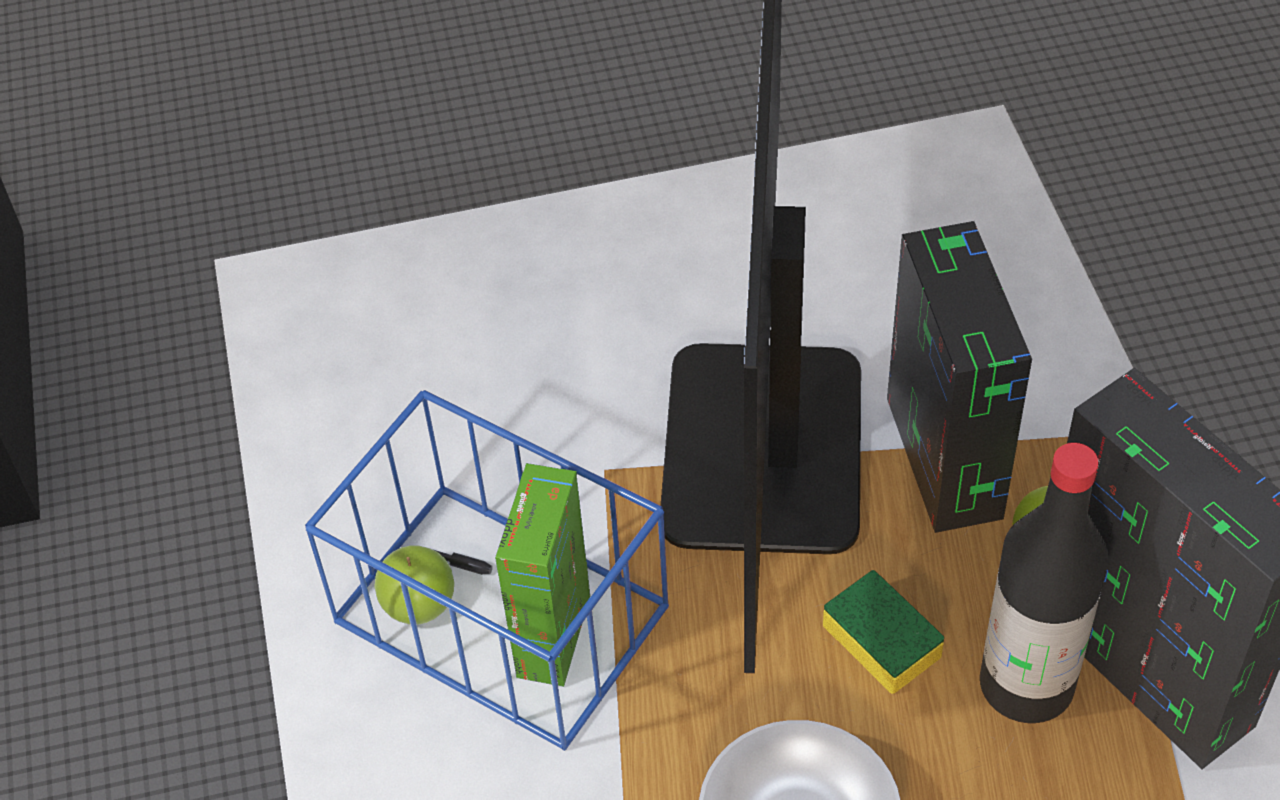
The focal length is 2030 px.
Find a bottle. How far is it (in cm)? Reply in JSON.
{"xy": [1046, 597], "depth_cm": 145.6}
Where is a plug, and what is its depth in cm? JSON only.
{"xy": [467, 563], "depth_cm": 170.1}
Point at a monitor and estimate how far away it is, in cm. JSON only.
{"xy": [713, 401], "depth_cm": 179.7}
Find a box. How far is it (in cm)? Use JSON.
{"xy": [1181, 568], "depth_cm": 144.3}
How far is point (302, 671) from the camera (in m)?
1.658
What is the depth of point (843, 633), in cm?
163.4
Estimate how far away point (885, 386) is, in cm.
181.4
